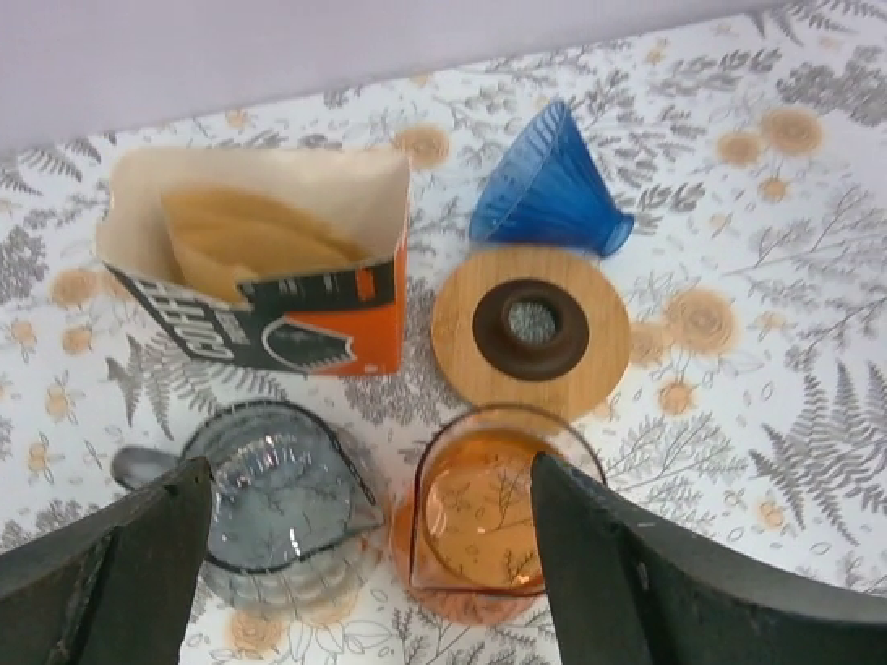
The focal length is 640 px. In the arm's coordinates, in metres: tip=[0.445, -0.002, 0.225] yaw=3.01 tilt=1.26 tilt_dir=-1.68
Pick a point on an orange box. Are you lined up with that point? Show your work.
Orange box: at (333, 323)
Where the gripper would land if lowered straight down: (399, 579)
Gap right in the picture ≈ -0.028 m
Gap up in the picture ≈ 0.114 m
Picture right, in the arm's axes = (cos(yaw), sin(yaw)) = (cos(3.01), sin(3.01)) = (-0.991, 0.131)
Picture up, in the arm's axes = (-sin(yaw), cos(yaw)) = (-0.131, -0.991)
Move = gap right * picture right + gap up * picture up = -0.028 * (-0.991, 0.131) + 0.114 * (-0.131, -0.991) = (0.013, -0.117) m
New position = tip + move = (0.445, -0.002) + (0.013, -0.117) = (0.458, -0.119) m
Length of the move = sqrt(0.013^2 + (-0.117)^2) = 0.118 m
Lined up (within 0.02 m)? 0.118 >= 0.02, so no
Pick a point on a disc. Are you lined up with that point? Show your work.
Disc: at (532, 328)
Where the gripper would land if lowered straight down: (399, 579)
Gap right in the picture ≈ 0.083 m
Gap up in the picture ≈ 0.143 m
Picture right, in the arm's axes = (cos(yaw), sin(yaw)) = (cos(3.01), sin(3.01)) = (-0.991, 0.131)
Picture up, in the arm's axes = (-sin(yaw), cos(yaw)) = (-0.131, -0.991)
Move = gap right * picture right + gap up * picture up = 0.083 * (-0.991, 0.131) + 0.143 * (-0.131, -0.991) = (-0.101, -0.131) m
New position = tip + move = (0.445, -0.002) + (-0.101, -0.131) = (0.344, -0.133) m
Length of the move = sqrt((-0.101)^2 + (-0.131)^2) = 0.165 m
Lined up (within 0.02 m)? 0.165 >= 0.02, so no
